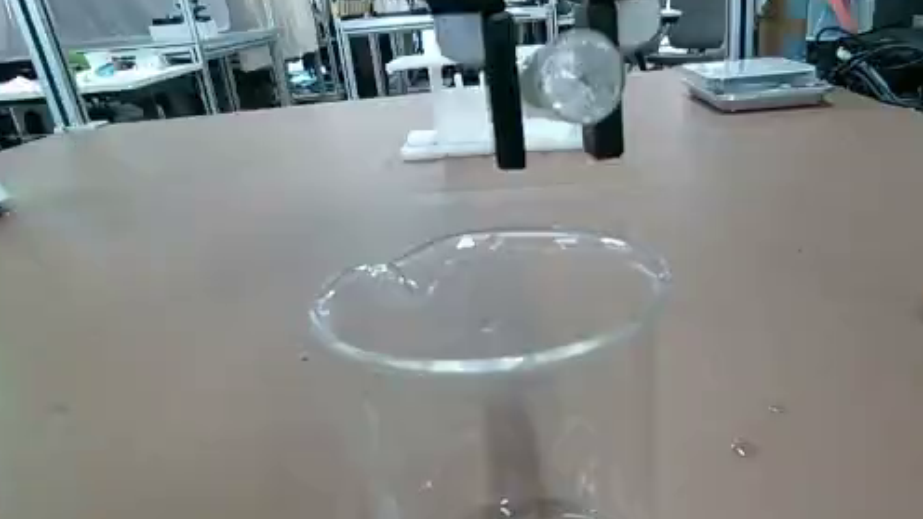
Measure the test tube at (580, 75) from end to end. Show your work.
Actual size ~ 3.4 cm
Edge pixels: (527, 59), (621, 88)
Size in the image = sqrt((621 - 527)**2 + (88 - 59)**2) = 98 px
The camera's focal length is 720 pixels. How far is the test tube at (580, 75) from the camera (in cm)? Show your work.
Distance = focal length * actual size / size in the image = 720 * 3.4 / 98 = 25.0 cm
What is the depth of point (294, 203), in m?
0.63
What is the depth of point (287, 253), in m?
0.51
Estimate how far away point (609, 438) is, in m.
0.18
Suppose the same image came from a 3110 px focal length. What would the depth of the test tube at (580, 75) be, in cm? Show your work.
Distance = focal length * actual size / size in the image = 3110 * 3.4 / 98 = 107.9 cm
